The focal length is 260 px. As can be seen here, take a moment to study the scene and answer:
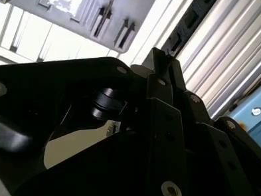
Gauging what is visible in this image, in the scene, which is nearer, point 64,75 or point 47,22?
point 64,75

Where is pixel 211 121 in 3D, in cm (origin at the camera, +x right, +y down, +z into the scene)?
(3.4, 1.0, 11.1)

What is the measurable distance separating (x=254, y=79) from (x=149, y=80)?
14.04 inches

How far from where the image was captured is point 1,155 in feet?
0.233

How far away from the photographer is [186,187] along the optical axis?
0.222 feet

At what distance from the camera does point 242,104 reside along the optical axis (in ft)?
1.315

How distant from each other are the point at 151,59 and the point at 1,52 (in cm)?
31.6

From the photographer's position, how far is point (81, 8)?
33.2 cm

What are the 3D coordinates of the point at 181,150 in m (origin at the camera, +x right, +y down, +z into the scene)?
(0.015, 0.016, 0.079)

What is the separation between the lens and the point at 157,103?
9.7cm

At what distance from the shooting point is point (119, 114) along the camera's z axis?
0.110 meters

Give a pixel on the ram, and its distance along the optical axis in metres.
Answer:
[200,7], 0.131 metres

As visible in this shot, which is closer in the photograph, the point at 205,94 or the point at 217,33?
the point at 217,33

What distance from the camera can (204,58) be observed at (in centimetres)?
39.1

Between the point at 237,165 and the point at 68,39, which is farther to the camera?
the point at 68,39

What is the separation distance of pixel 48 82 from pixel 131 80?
36 millimetres

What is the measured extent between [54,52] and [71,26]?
0.054 m

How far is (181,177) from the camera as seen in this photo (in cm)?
7.0
